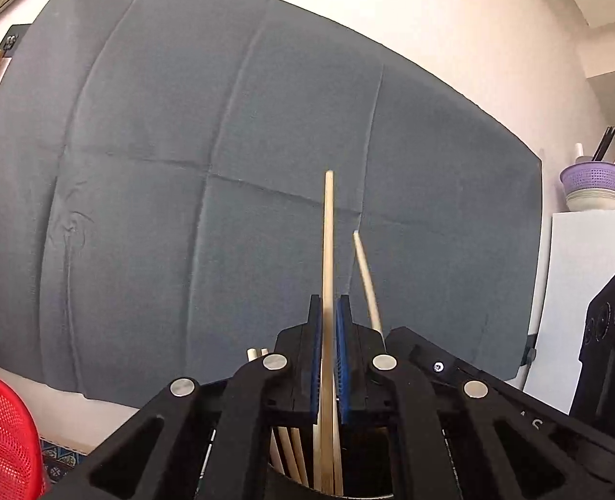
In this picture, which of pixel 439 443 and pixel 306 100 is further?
pixel 306 100

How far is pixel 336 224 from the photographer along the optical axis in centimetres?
38.7

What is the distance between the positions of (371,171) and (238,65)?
0.24m

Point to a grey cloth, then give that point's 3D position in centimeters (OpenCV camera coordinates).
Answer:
(233,158), at (-9.0, -10.8, 33.4)

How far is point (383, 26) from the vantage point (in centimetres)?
40.9

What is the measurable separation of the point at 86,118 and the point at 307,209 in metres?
0.31

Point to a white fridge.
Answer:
(586,262)

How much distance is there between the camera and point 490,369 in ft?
1.82

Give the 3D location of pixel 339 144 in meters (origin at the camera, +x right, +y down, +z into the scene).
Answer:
(0.043, -0.143, 0.387)

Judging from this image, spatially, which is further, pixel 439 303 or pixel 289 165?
pixel 439 303

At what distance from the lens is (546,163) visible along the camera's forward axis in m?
0.64

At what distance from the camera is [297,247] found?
36.9cm

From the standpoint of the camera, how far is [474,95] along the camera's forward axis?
0.50 metres

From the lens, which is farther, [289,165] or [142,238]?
[289,165]

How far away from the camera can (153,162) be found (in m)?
0.30

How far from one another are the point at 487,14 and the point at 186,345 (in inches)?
41.38

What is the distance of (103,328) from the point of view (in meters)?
0.28

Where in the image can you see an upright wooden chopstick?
[327,245]

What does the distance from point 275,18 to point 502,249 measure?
0.62 m

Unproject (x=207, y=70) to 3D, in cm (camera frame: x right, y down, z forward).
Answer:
(-13.2, -22.6, 31.4)
